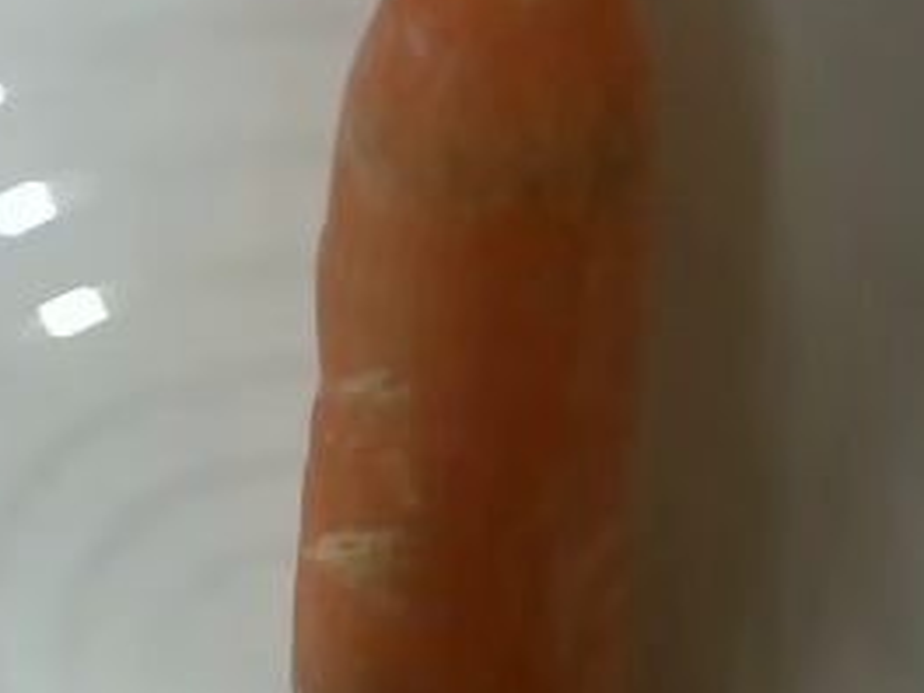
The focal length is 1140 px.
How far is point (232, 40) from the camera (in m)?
0.063
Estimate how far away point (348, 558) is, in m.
0.070
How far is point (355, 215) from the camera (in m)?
0.065
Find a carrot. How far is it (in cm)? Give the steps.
Location: (460, 589)
Opposite edges: (314, 454), (629, 464)
Span in the image = sqrt((629 - 314)^2 + (464 - 454)^2) = 315 px
Physical span ≈ 1.9 cm
Distance from the camera = focal length * physical span / span in the image = 1140 * 1.9 / 315 = 6.9 cm
